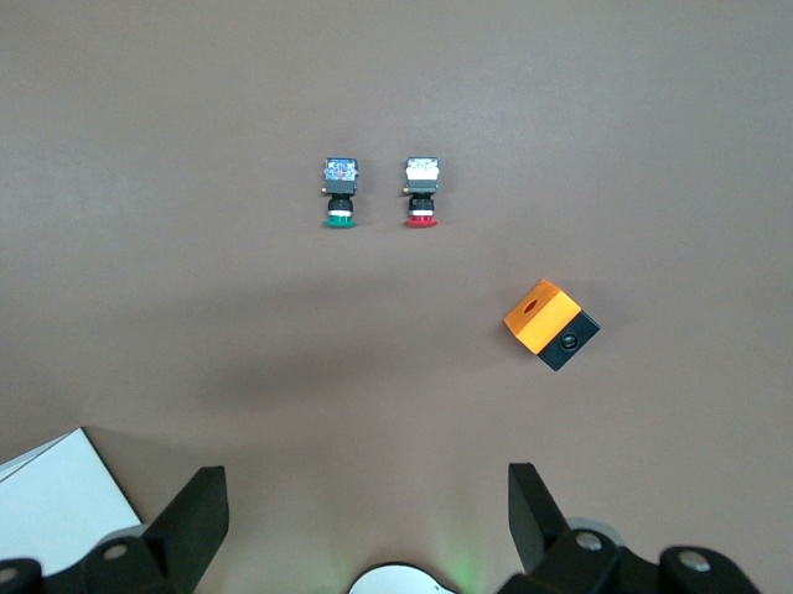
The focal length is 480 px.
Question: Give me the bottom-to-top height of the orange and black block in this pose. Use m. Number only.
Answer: 0.076

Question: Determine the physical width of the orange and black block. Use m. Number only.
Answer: 0.088

